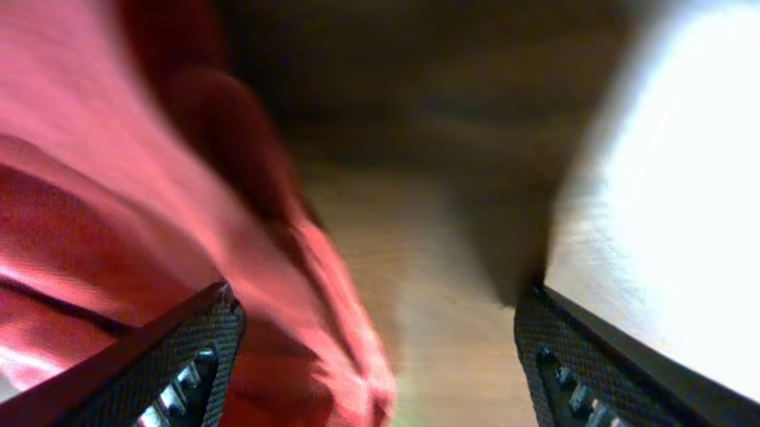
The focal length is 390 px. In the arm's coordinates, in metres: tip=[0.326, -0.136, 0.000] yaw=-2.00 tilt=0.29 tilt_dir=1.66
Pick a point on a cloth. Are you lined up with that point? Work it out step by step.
Cloth: pixel (151, 201)
Spot straight below the gripper: (393, 299)
Error right in the picture: about -0.062 m
Error up in the picture: about 0.029 m
Picture right, in the arm's axes = (cos(yaw), sin(yaw)) = (cos(-2.00), sin(-2.00)) = (-0.416, -0.909)
Picture up, in the arm's axes = (-sin(yaw), cos(yaw)) = (0.909, -0.416)
Move = error right * picture right + error up * picture up = -0.062 * (-0.416, -0.909) + 0.029 * (0.909, -0.416) = (0.052, 0.044) m
Target = tip + move = (0.326, -0.136) + (0.052, 0.044) = (0.378, -0.092) m
Length of the move = sqrt(0.052^2 + 0.044^2) = 0.068 m
Lined up (within 0.02 m)? 0.068 >= 0.02, so no
